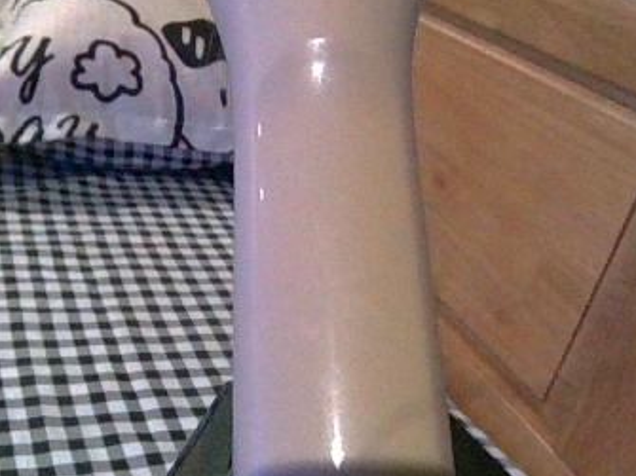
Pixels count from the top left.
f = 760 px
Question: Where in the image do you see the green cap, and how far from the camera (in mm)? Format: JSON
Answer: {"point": null, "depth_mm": null}

Question: Tell me if the pinkish plastic handle at x=323, y=158 is beyond 210 millimeters from the camera. Format: JSON
Answer: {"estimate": false}

Question: closest to cam between the spot at pixel x=6, y=387 and the spot at pixel x=276, y=188? Format: JSON
Answer: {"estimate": "spot at pixel x=276, y=188"}

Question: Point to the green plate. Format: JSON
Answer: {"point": null}

